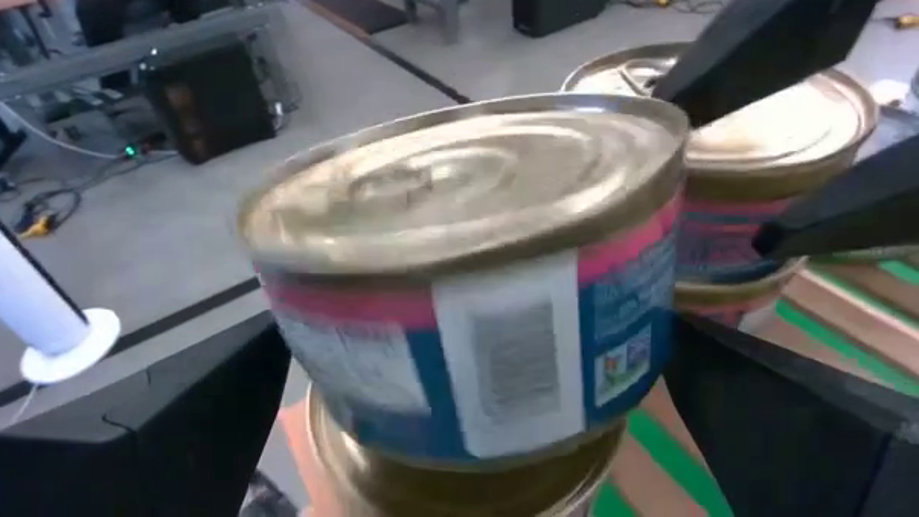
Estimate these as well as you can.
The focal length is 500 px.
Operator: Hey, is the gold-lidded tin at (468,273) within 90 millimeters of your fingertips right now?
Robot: yes
